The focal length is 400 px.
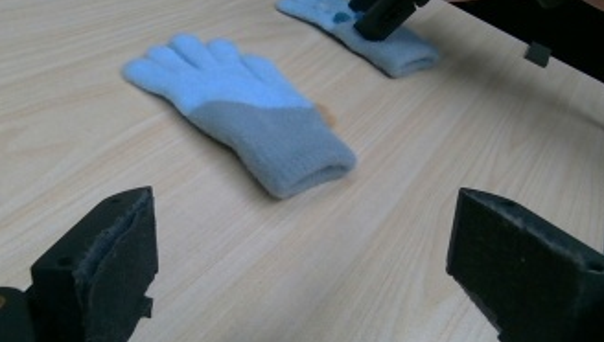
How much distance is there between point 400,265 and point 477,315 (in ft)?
0.125

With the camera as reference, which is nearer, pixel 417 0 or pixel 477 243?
pixel 477 243

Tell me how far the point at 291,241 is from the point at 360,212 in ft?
0.138

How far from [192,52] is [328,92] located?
0.089 m

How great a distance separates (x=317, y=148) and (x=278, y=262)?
0.200ft

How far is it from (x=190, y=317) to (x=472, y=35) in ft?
1.227

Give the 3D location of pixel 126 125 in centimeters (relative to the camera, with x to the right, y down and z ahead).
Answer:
(-8.8, -2.3, 19.4)

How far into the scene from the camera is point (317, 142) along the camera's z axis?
0.663ft

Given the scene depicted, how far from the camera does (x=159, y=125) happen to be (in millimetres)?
200

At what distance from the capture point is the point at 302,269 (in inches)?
6.62

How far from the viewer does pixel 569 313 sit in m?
0.069

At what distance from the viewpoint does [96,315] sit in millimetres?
63

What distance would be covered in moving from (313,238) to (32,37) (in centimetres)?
19.5

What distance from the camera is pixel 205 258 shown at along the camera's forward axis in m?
0.158

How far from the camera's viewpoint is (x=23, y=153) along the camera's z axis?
0.165 metres

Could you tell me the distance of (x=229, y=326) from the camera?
14.2 cm

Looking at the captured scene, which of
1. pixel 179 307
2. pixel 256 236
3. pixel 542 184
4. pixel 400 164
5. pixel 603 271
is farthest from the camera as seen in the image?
pixel 542 184

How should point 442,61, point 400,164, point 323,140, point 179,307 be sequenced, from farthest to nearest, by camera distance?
1. point 442,61
2. point 400,164
3. point 323,140
4. point 179,307

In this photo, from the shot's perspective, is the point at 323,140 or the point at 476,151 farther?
the point at 476,151

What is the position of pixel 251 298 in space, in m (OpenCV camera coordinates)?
(-0.020, 0.050, 0.152)

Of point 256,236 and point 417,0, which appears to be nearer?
point 256,236

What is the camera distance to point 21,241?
139 millimetres

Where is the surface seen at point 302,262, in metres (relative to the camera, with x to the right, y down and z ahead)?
(0.000, 0.039, 0.171)
